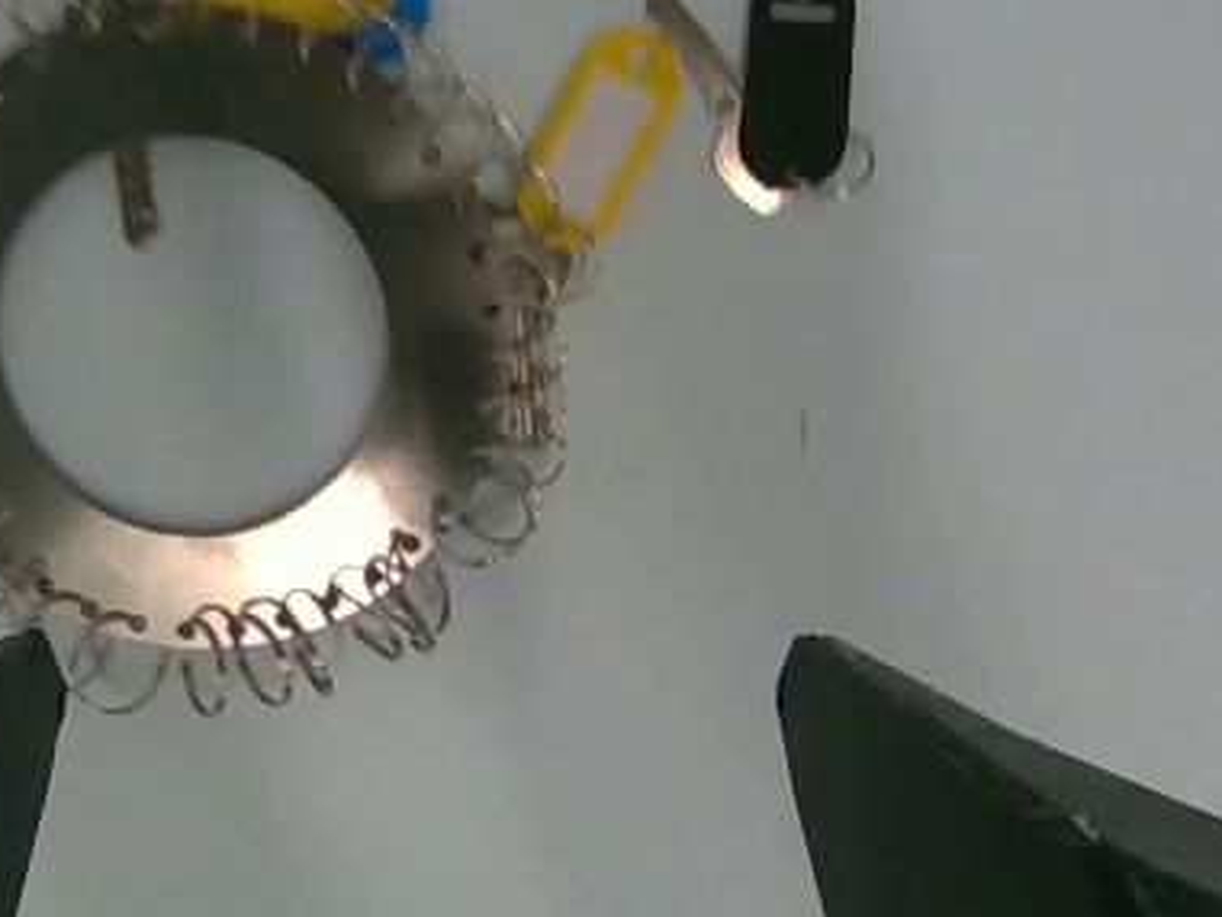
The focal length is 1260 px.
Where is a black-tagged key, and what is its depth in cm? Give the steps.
Position in the image: (805, 4)
Edges: (743, 70), (849, 74)
Size in the image = √((849 - 743)² + (74 - 70)²) = 106 px
Real size ≈ 2.3 cm
Depth = focal length · real size / size in the image = 1260 · 2.3 / 106 = 27.3 cm
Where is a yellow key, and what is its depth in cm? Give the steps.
Position in the image: (619, 94)
Edges: (549, 236), (654, 26)
Size in the image = √((654 - 549)² + (236 - 26)²) = 235 px
Real size ≈ 5.0 cm
Depth = focal length · real size / size in the image = 1260 · 5.0 / 235 = 26.8 cm
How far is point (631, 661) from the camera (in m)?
0.30
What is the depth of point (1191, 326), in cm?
28.6
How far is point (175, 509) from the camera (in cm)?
28.9
